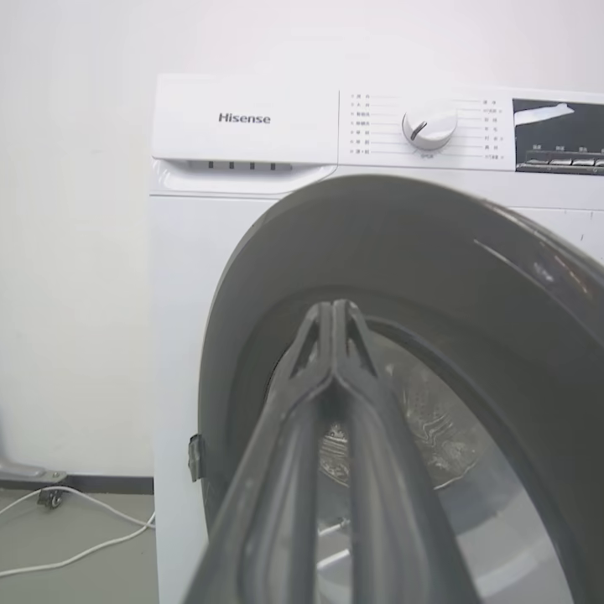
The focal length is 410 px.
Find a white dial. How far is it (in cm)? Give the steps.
Location: (431, 118)
Edges: (402, 126), (455, 126)
Apparent size = 455 - 402 = 53 px
True size ≈ 5.8 cm
Distance from the camera = focal length × true size / apparent size = 410 × 5.8 / 53 = 44.9 cm
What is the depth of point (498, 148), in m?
0.46
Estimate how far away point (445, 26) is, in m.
1.01
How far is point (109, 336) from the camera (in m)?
1.06
